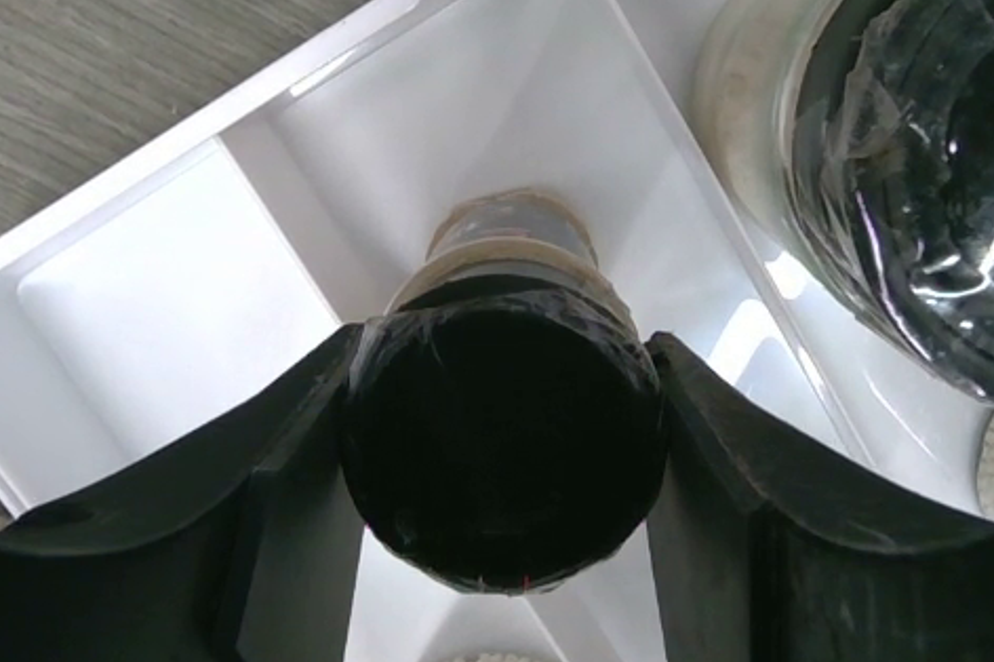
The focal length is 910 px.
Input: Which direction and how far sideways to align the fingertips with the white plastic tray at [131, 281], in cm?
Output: 9.1 cm left
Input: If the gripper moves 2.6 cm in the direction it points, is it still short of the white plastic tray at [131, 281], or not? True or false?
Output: true
